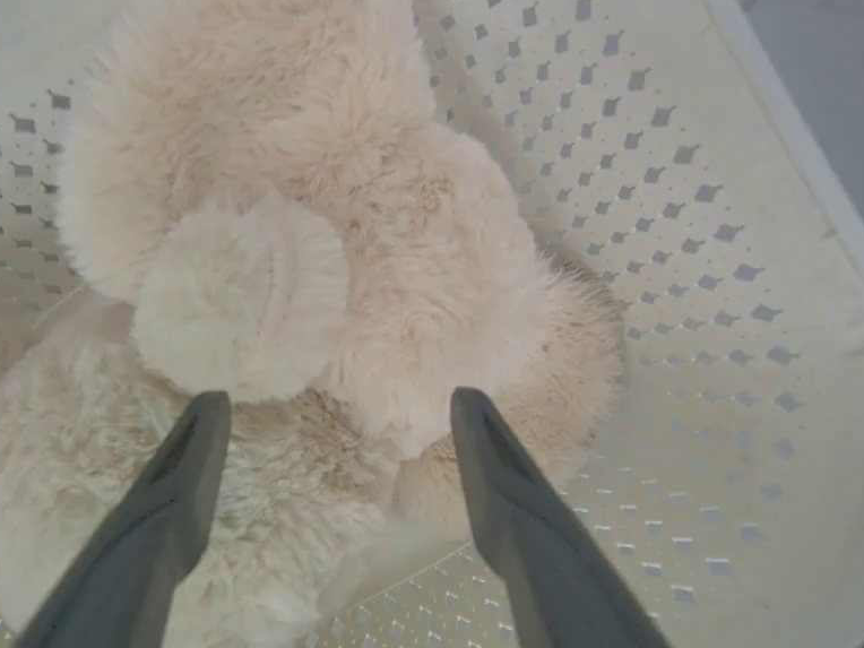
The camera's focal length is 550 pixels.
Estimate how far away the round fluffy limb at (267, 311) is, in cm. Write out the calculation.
Actual span ≈ 4.8 cm
Edges: (159, 249), (334, 350)
Span in the image = √((334 − 159)² + (350 − 249)²) = 202 px
Depth = focal length × actual span / span in the image = 550 × 4.8 / 202 = 13.1 cm
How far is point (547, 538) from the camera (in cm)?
7.2
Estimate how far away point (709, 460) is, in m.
0.178
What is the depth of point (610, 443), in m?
0.226
